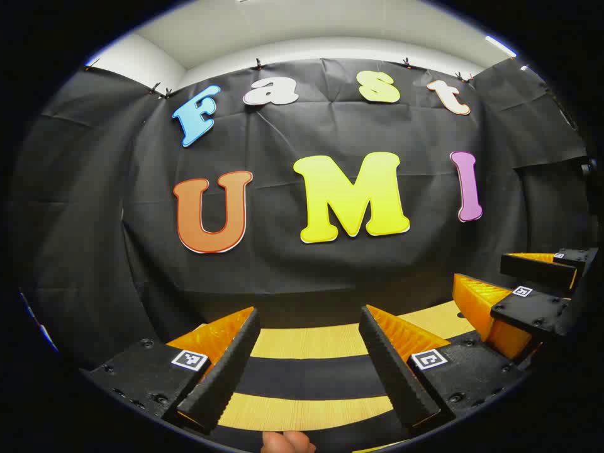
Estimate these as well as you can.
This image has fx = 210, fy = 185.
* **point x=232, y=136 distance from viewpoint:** 66.5 centimeters
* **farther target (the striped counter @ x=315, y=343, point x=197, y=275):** Point x=197, y=275
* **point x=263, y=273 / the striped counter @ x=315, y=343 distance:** 29.1 centimeters
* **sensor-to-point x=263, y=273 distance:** 61.1 centimeters
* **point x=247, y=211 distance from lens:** 62.7 centimeters
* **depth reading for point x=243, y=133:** 66.2 centimeters
